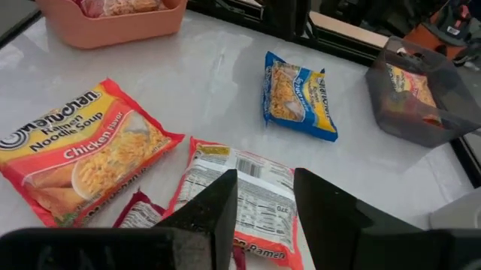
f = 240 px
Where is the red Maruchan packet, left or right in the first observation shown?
left
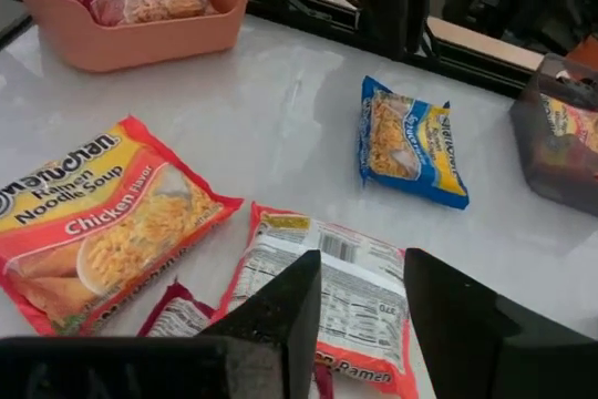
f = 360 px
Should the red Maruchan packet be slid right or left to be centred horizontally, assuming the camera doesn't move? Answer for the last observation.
right
